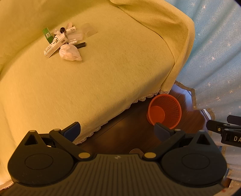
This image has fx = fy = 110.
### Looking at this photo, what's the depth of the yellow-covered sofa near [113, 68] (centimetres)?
Its depth is about 40.9 centimetres.

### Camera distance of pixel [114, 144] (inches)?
Close to 23.7 inches.

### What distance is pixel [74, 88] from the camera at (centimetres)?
That's 38.4 centimetres.

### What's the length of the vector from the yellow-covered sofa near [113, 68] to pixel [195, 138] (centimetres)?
Estimated: 37.4 centimetres.

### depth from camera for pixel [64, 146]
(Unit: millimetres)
The depth is 67 millimetres.

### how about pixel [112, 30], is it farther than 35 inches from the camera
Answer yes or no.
no

